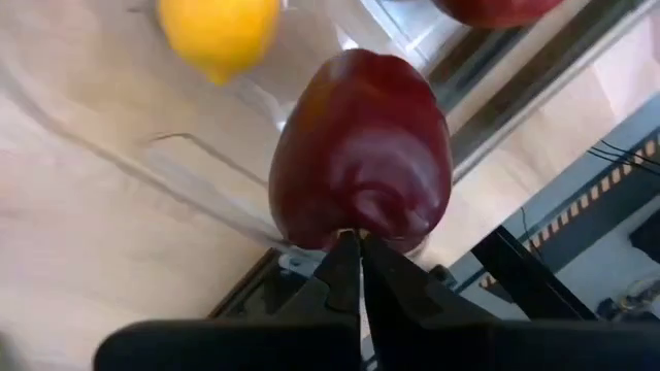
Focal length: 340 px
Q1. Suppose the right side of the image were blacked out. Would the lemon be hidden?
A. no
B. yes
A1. A.

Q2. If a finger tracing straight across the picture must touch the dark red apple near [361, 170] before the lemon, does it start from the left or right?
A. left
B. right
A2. B.

